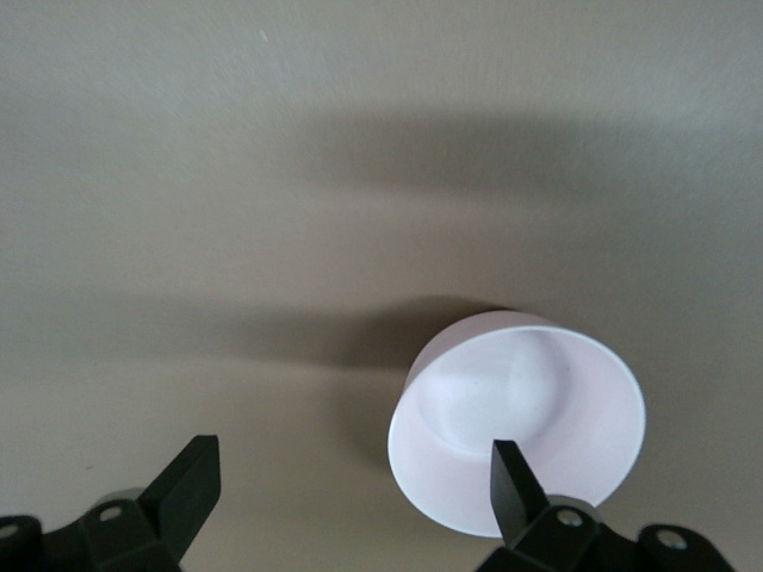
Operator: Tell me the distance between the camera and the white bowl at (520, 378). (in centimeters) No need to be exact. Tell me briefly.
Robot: It's about 25 cm away.
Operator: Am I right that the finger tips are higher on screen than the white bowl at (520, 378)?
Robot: No.
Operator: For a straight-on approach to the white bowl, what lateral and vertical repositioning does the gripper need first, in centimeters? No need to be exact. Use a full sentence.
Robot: Move 8 cm right and 1 cm up to align with the white bowl.
